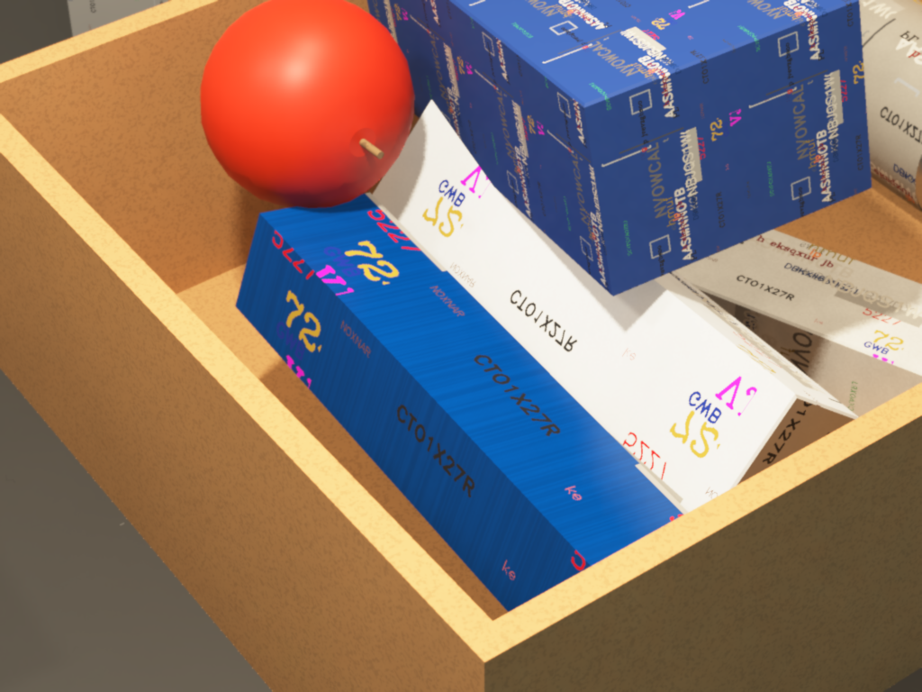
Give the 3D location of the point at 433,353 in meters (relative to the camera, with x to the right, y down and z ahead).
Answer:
(-0.008, 0.002, 0.673)

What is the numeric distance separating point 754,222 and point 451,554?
0.485 feet

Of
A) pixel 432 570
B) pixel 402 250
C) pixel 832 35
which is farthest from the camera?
pixel 402 250

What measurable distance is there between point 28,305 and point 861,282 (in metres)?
0.285

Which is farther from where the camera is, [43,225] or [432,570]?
[43,225]

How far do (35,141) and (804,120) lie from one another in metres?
0.258

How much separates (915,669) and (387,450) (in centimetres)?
17.7

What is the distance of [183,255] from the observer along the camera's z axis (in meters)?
0.807

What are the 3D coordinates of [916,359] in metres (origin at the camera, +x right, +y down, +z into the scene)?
(0.152, 0.005, 0.732)

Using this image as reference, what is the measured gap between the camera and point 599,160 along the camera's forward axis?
2.081 ft

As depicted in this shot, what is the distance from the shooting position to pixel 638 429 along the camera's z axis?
0.668 meters

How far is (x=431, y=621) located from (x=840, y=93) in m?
0.221

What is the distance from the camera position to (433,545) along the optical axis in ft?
2.359

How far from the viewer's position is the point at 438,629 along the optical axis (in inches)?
21.50

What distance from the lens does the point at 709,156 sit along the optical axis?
0.651 m

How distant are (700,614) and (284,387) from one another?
0.239 metres

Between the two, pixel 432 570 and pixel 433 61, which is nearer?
pixel 432 570

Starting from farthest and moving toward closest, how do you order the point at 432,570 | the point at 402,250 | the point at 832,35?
the point at 402,250 > the point at 832,35 > the point at 432,570

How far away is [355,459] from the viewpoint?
2.459 feet

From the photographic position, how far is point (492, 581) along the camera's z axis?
0.650 metres

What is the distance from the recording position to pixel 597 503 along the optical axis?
63.6 centimetres

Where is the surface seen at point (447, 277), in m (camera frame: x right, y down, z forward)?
(-0.004, -0.022, 0.707)

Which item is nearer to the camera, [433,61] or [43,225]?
[43,225]
